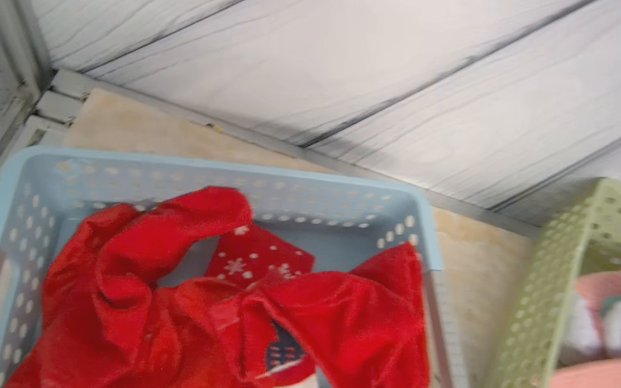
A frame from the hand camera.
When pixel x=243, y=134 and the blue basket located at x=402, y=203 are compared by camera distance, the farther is pixel x=243, y=134.
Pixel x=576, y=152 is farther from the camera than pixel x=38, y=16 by 5.1cm.
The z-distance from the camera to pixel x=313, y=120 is 39.5cm.
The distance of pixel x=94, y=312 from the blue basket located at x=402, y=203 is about 23.4cm.
